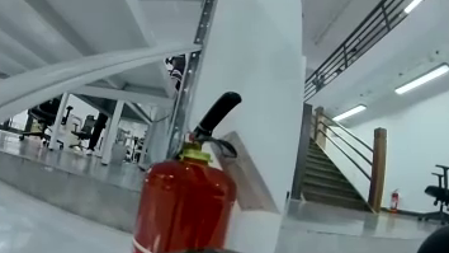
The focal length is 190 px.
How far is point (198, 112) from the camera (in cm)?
37.4
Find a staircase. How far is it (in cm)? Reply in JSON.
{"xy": [326, 186], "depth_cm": 269.5}
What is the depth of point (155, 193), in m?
0.220
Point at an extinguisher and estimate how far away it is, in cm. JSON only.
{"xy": [188, 196], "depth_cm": 21.4}
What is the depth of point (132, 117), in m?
2.576
